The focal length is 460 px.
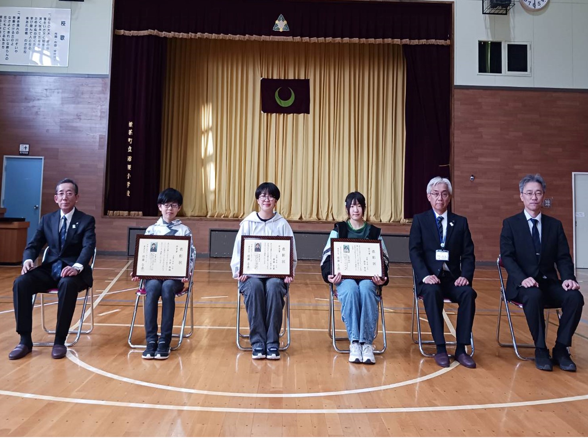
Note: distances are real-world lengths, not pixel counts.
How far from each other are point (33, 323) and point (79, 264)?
3.73 feet

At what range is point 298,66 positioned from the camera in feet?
37.1

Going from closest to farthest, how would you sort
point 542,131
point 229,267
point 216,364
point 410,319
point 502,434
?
point 502,434 → point 216,364 → point 410,319 → point 229,267 → point 542,131

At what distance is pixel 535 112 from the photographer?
9802 millimetres

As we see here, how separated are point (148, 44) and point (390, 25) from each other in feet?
17.1

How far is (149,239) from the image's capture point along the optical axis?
3448 mm

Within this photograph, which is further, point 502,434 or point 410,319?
point 410,319

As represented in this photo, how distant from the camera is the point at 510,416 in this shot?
2.27 meters

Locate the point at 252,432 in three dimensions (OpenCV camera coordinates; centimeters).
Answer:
(-18, 94, 203)

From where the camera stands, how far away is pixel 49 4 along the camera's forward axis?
9605 mm

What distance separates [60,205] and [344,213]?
8299 mm

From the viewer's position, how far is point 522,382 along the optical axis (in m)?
2.81

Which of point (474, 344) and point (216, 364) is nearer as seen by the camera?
point (216, 364)

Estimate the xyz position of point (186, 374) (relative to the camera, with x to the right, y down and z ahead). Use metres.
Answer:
(-0.67, 0.96, 2.84)

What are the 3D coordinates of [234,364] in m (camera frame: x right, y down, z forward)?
(-0.40, 0.97, 3.08)

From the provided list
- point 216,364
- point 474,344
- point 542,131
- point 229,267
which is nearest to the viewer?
point 216,364

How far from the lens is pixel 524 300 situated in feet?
10.6

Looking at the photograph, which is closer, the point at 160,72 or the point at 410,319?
the point at 410,319

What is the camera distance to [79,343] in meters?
3.48

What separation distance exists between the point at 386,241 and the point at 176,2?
6.76 meters

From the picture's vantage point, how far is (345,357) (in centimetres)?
329

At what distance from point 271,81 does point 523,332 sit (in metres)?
8.73

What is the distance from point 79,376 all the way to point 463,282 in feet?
8.61
